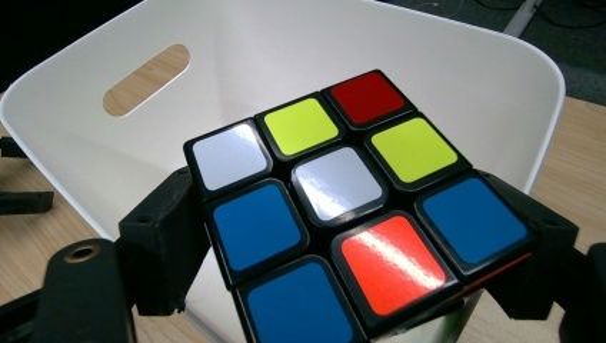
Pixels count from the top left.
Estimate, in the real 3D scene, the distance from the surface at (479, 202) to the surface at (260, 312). 5.5 centimetres
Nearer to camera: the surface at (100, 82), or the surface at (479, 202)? the surface at (479, 202)
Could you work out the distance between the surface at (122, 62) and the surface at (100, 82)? 2.1 centimetres
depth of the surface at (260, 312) 6.1 centimetres
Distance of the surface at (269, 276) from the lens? 6.5 centimetres
